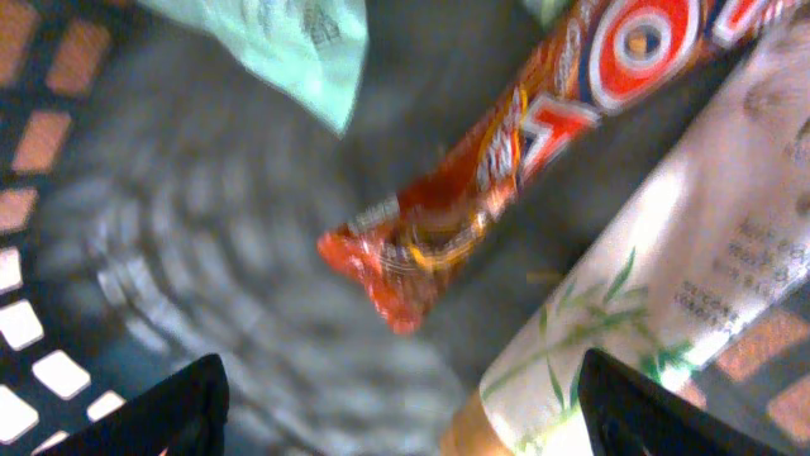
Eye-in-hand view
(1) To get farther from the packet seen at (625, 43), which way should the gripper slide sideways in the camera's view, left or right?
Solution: left
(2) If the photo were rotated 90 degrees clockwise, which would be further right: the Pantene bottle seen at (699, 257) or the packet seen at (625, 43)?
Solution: the packet
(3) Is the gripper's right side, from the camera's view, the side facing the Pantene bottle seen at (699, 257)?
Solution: yes
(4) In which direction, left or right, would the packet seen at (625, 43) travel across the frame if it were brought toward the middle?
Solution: left
